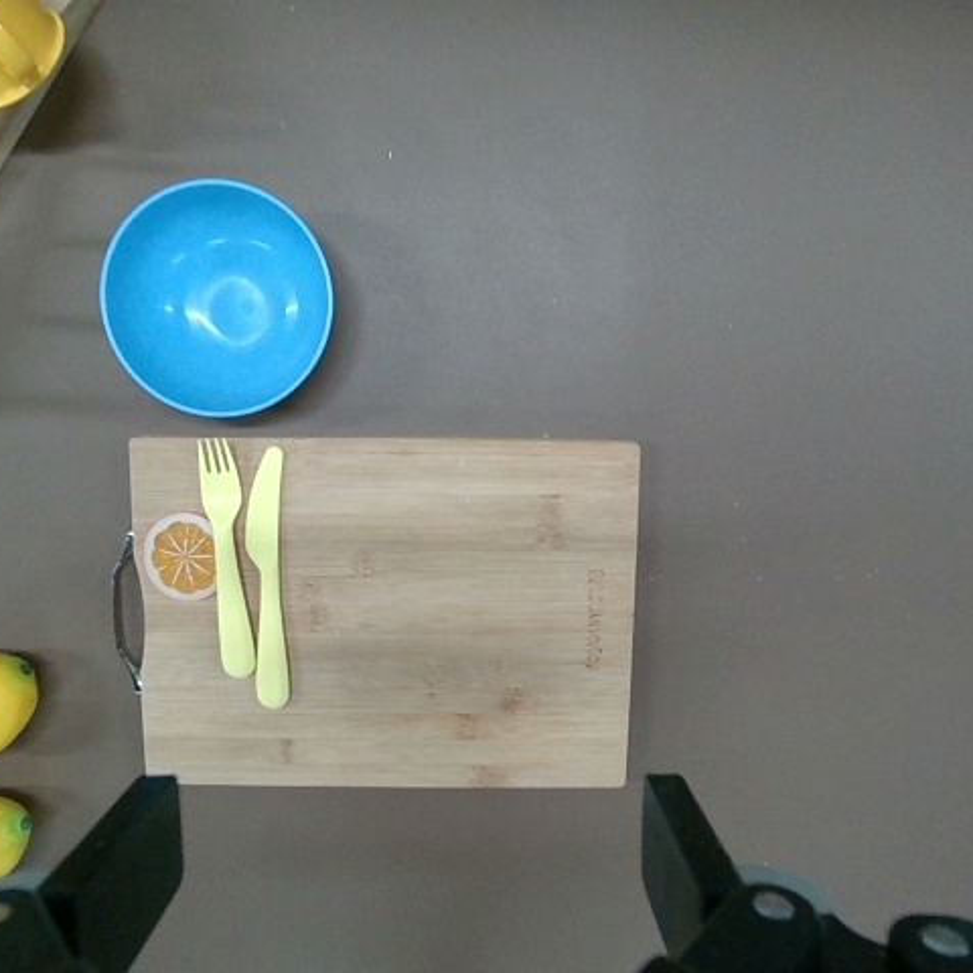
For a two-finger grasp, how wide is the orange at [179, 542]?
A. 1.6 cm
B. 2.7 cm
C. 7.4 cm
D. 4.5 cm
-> D. 4.5 cm
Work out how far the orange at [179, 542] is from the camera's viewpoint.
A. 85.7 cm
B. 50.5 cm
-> B. 50.5 cm
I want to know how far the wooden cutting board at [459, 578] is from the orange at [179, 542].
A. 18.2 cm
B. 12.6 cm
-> A. 18.2 cm
